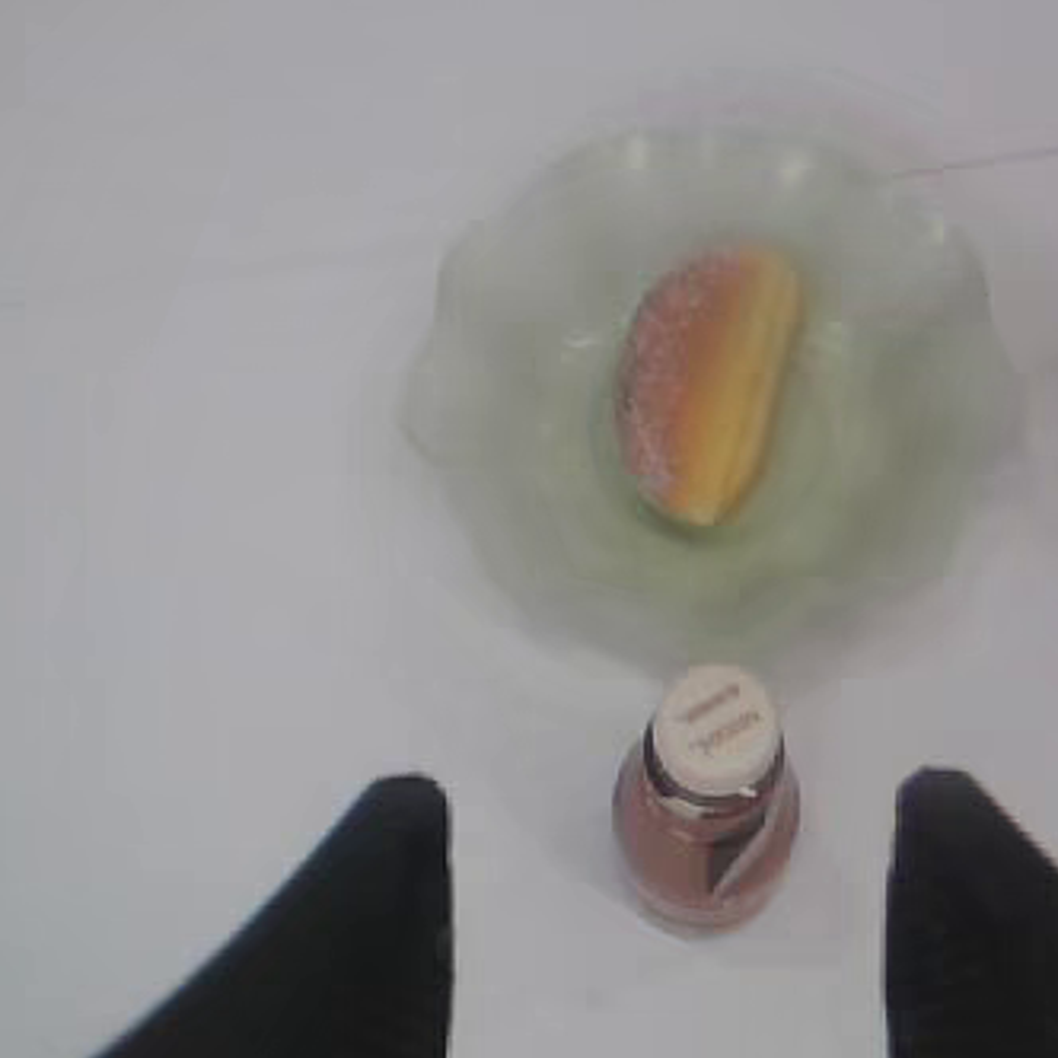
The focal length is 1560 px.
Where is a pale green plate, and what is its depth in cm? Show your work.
Location: (903, 396)
Edges: (470, 531), (963, 243)
Size in the image = sqrt((963 - 470)**2 + (531 - 243)**2) = 571 px
Physical size ~ 21.3 cm
Distance = focal length * physical size / size in the image = 1560 * 21.3 / 571 = 58.2 cm
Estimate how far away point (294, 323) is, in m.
0.635
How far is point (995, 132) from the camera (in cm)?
67.1
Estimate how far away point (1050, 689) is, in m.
0.564
